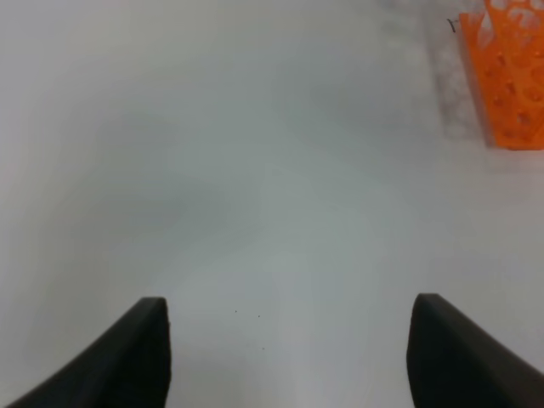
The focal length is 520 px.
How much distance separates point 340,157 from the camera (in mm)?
443

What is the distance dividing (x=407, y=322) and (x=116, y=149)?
275 millimetres

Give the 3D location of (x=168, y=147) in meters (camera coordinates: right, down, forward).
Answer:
(-0.089, -0.047, 0.448)

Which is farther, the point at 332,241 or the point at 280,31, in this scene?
the point at 280,31

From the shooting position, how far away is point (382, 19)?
534mm

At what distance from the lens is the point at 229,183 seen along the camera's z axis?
42.9cm

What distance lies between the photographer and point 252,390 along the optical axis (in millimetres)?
342

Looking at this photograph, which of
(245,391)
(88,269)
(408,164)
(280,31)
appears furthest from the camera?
(280,31)

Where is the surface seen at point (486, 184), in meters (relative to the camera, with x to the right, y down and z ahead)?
(0.177, -0.014, 0.429)

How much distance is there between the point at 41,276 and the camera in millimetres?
384

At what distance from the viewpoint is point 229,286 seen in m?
0.381

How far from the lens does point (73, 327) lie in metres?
0.364

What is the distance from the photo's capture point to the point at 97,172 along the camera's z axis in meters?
0.434

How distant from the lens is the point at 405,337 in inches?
14.23

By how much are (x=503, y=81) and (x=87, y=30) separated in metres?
0.399

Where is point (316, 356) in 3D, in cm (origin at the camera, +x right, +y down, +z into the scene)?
(3.1, 10.6, 35.4)

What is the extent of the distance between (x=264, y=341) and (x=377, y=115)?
0.752ft

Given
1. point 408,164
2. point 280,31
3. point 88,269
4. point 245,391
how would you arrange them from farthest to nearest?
point 280,31 → point 408,164 → point 88,269 → point 245,391

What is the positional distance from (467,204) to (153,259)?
0.827 ft

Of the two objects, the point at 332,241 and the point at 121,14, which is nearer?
the point at 332,241

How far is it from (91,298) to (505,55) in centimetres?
39.3

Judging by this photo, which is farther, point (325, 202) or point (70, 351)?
point (325, 202)

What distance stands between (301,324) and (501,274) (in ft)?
0.506
